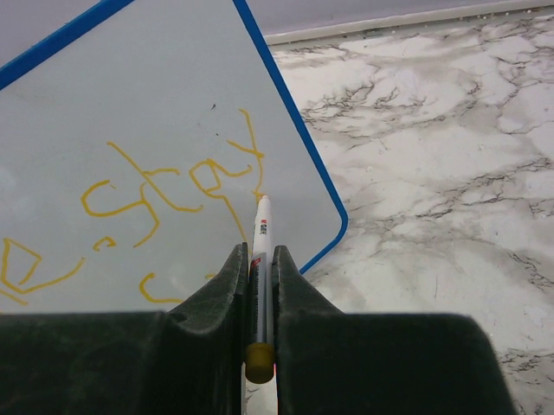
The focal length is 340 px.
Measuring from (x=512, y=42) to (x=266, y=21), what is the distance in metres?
0.28

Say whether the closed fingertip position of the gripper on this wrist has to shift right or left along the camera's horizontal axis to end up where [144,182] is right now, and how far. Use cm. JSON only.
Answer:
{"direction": "left", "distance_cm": 6.4}

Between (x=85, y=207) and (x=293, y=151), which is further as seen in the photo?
(x=293, y=151)

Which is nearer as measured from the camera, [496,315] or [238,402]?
[238,402]

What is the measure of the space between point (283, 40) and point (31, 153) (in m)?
0.36

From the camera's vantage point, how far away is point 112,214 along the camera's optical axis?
174 mm

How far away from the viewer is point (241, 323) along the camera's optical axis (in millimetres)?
91

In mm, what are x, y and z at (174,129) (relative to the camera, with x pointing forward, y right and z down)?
(171, -53, -41)

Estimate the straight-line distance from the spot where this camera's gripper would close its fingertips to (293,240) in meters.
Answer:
0.10

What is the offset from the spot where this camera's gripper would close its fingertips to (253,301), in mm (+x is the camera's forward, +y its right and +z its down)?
(-41, -3, 10)

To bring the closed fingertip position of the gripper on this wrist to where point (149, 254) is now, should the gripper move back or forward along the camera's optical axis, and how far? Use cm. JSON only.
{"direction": "forward", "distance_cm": 4.5}

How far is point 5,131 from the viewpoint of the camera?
137 mm

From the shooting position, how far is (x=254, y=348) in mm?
89

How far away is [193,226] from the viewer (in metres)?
0.20

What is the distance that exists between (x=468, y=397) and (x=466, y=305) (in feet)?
0.86

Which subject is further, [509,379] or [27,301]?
[509,379]

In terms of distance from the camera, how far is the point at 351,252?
28.9 cm

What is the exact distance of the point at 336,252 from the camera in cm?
29.2

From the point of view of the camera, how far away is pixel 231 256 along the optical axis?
0.13 meters

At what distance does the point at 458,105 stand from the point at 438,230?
0.454 ft

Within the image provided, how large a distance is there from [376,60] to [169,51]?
297 mm

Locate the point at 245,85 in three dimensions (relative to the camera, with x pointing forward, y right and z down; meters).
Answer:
(0.180, -0.018, -0.066)

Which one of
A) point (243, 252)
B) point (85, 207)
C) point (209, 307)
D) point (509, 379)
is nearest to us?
point (209, 307)

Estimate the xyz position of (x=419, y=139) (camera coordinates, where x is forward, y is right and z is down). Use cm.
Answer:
(32.6, 13.5, -6.8)

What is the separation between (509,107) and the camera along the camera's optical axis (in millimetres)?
323

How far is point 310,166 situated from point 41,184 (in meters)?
0.15

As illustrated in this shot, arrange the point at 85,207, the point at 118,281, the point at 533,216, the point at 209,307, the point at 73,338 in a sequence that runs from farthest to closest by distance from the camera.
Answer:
the point at 533,216 → the point at 118,281 → the point at 85,207 → the point at 209,307 → the point at 73,338
